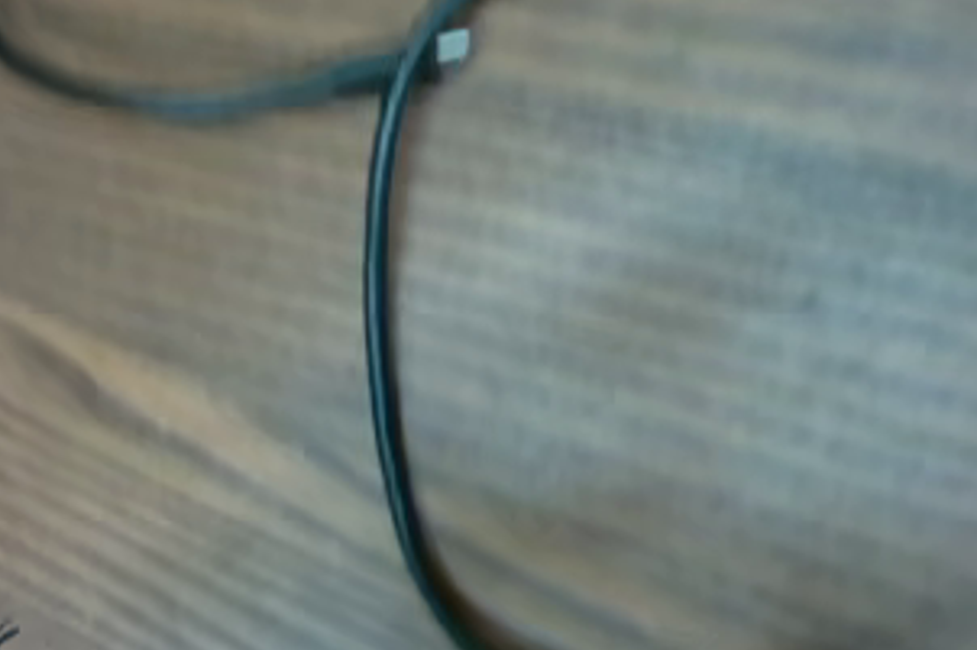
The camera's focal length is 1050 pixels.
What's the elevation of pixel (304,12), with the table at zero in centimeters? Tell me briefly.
Its height is 0.0 centimeters.

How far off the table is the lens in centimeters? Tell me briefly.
The camera is at 21.4 centimeters.

